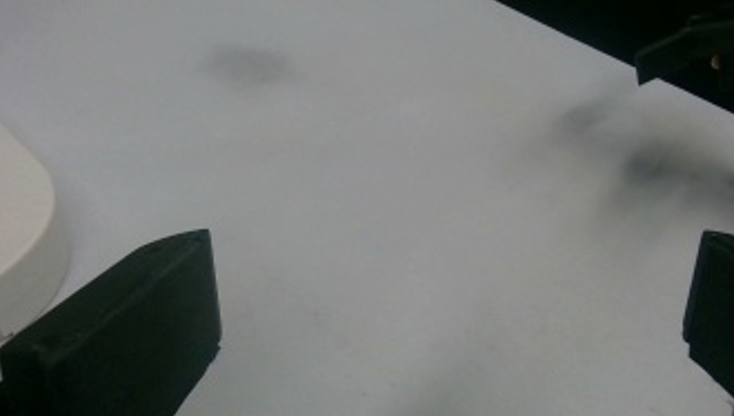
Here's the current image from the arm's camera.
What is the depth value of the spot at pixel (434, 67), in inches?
16.0 inches
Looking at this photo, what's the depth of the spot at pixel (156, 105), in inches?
11.4 inches
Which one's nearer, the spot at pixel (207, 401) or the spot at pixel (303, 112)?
the spot at pixel (207, 401)
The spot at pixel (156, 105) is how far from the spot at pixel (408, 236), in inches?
6.5 inches
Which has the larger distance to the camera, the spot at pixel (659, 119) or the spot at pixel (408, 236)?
the spot at pixel (659, 119)
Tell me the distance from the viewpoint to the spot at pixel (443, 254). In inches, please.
9.7 inches
